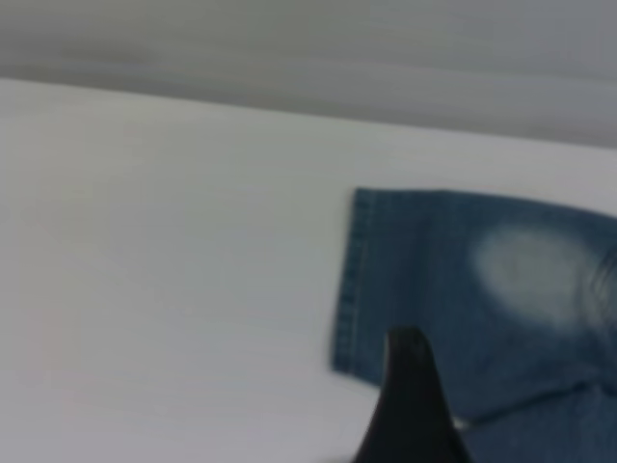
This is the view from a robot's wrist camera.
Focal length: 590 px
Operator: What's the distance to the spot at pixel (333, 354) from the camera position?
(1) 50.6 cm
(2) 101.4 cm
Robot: 1
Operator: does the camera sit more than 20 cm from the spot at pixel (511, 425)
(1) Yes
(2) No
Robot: 1
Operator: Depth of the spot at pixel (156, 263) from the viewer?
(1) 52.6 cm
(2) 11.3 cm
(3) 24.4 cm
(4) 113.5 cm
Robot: 1
